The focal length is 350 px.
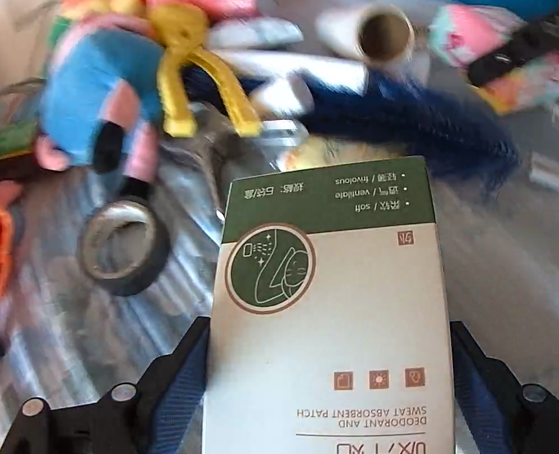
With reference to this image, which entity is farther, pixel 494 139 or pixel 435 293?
pixel 494 139

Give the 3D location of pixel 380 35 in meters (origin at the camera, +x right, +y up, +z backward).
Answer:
(0.067, 0.137, -0.209)

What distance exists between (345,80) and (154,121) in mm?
128

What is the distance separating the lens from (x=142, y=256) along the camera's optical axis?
170mm

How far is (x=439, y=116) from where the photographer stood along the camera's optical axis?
0.192m

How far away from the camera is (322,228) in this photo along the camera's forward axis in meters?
0.114

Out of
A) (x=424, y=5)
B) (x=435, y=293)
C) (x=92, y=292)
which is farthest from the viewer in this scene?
(x=424, y=5)

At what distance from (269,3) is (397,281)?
312mm

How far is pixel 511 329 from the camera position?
0.430 ft

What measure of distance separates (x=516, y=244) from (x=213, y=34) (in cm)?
26.1

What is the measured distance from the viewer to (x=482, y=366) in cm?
7.7

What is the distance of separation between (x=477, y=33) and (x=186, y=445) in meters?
0.274

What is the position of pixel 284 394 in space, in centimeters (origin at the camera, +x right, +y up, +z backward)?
(0.0, -4.8, -9.1)

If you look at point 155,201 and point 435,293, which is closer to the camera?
point 435,293

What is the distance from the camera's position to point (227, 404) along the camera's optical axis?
95mm

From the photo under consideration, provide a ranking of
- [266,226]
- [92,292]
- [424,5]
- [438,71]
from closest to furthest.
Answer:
1. [266,226]
2. [92,292]
3. [438,71]
4. [424,5]

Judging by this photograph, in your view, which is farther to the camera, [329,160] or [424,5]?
[424,5]

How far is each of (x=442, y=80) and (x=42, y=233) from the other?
0.334 m

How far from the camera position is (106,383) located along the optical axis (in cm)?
14.8

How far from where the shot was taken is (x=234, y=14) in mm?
282

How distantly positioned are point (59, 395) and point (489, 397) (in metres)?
0.200

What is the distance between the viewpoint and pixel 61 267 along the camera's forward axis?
19.3 cm

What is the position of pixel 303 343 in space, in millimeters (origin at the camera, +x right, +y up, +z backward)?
(7, -34, -97)
